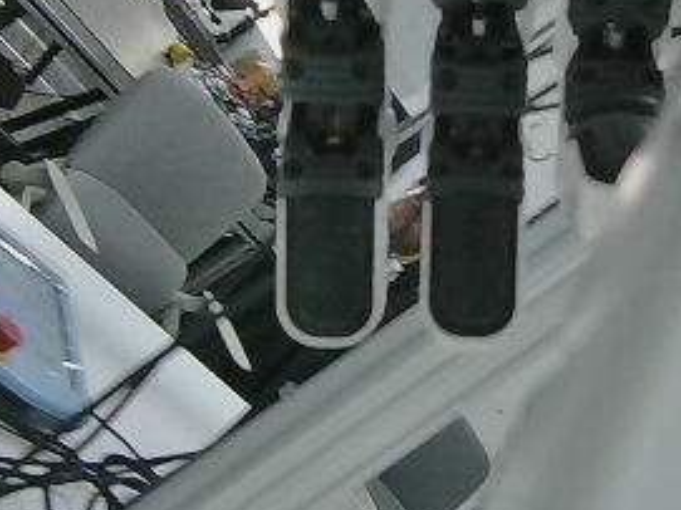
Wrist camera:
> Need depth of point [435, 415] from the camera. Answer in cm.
60.6 centimeters.
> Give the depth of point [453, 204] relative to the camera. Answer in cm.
21.1 centimeters.
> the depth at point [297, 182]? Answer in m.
0.195 meters.
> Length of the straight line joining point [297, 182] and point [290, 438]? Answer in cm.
43.6 centimeters.
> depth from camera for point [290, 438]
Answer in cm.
61.7 centimeters.
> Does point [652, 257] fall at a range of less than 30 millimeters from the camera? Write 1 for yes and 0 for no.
0
